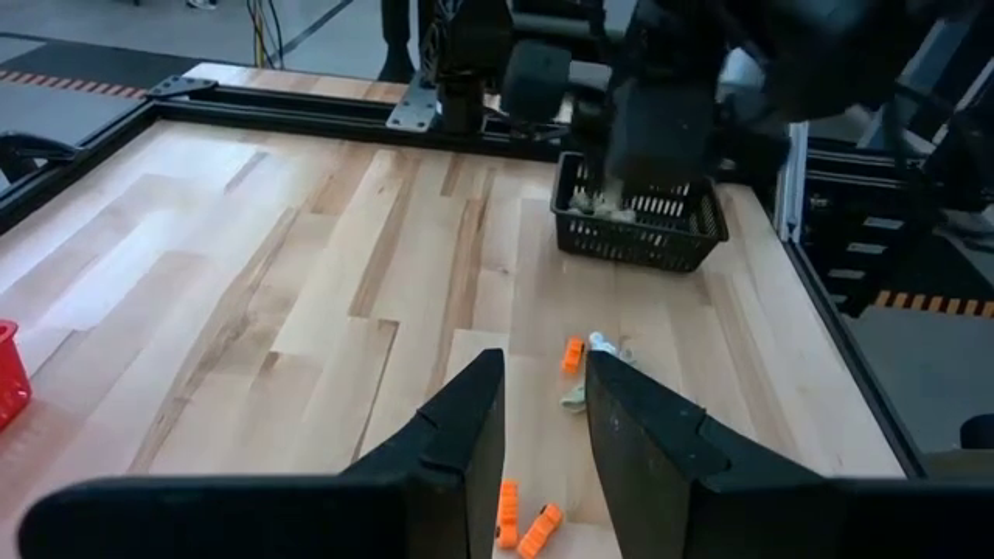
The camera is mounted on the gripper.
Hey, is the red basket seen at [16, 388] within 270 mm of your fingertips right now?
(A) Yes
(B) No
B
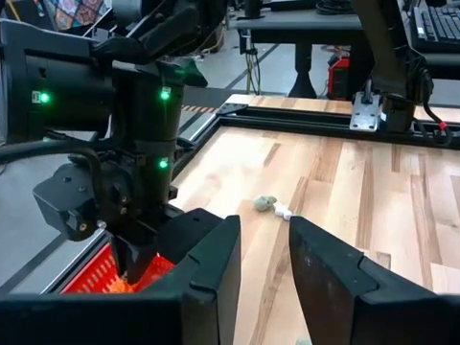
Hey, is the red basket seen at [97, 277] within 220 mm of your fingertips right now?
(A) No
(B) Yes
A
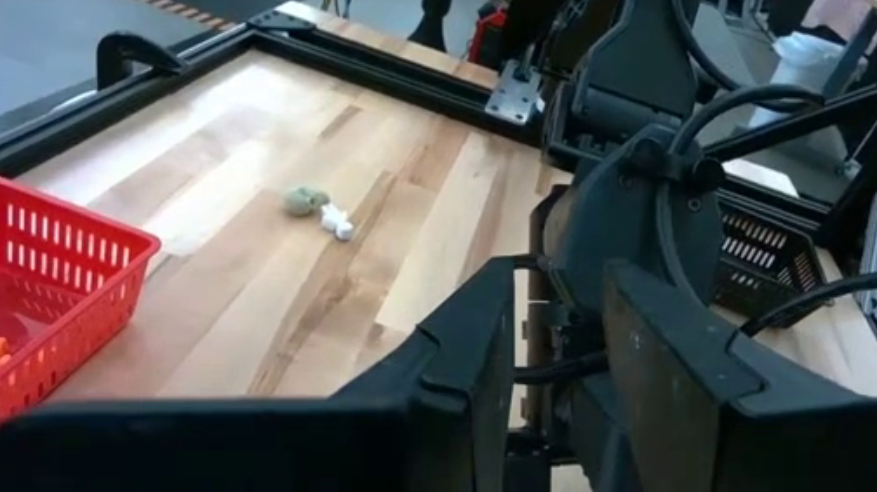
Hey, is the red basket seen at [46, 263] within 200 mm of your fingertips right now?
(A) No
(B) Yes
A
